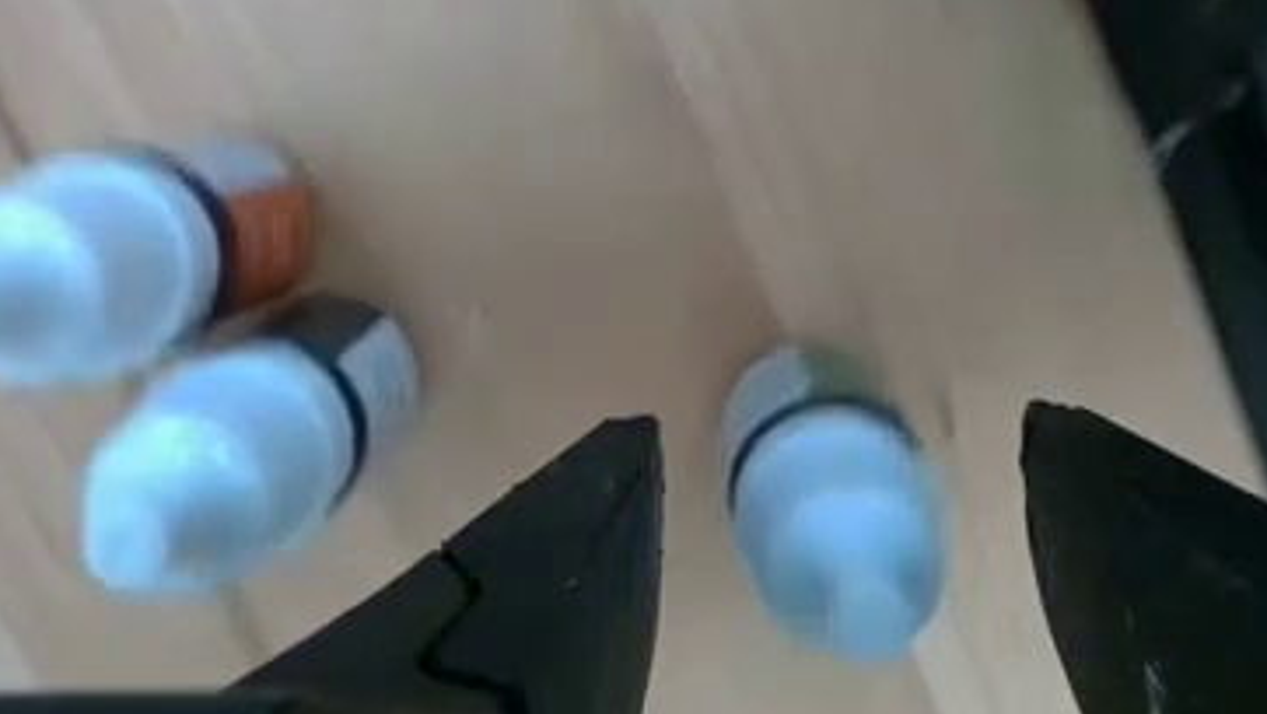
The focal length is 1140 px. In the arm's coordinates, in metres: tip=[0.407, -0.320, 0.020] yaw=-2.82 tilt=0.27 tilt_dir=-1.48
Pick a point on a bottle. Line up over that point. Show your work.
Bottle: pixel (78, 267)
Where the gripper would land: (834, 438)
Error right in the picture ≈ -0.059 m
Error up in the picture ≈ 0.020 m
Picture right, in the arm's axes = (cos(yaw), sin(yaw)) = (cos(-2.82), sin(-2.82)) = (-0.949, -0.316)
Picture up, in the arm's axes = (-sin(yaw), cos(yaw)) = (0.316, -0.949)
Move = error right × picture right + error up × picture up = -0.059 × (-0.949, -0.316) + 0.020 × (0.316, -0.949) = (0.062, 0.000) m
Goal = tip + move = (0.407, -0.320) + (0.062, 0.000) = (0.469, -0.320) m
Distance to move = √(0.062² + 0.000²) = 0.062 m
Lined up before moving (within 0.02 m)? 0.062 ≥ 0.02, so no
